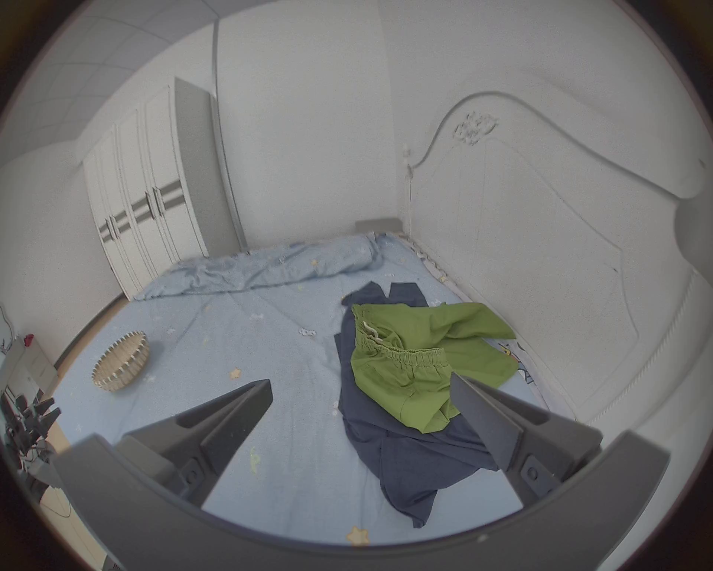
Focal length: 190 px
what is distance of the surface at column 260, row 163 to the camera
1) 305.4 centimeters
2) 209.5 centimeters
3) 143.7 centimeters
3)
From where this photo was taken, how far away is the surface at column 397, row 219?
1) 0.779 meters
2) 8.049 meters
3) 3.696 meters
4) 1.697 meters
4)
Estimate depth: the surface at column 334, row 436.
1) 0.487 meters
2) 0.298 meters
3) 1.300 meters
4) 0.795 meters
2)
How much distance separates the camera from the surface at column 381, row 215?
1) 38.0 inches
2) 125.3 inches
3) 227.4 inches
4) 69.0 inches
4)
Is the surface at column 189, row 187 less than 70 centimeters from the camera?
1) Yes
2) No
2)
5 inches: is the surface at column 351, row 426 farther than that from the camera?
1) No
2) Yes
2)
